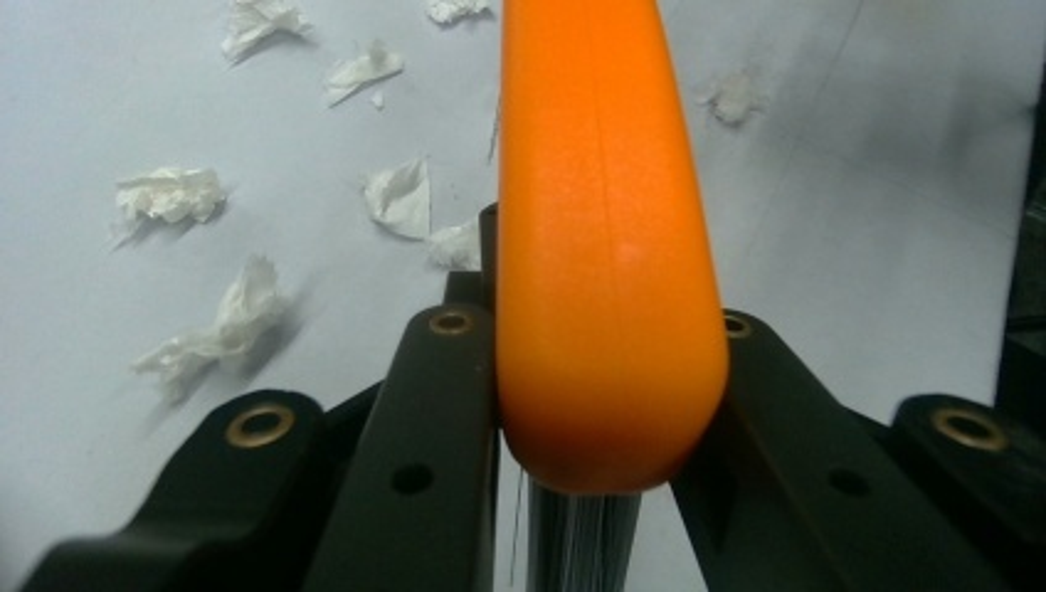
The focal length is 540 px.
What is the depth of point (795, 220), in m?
0.248
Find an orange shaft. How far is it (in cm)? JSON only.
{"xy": [613, 339], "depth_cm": 6.7}
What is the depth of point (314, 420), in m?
0.067
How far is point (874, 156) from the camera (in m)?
0.270
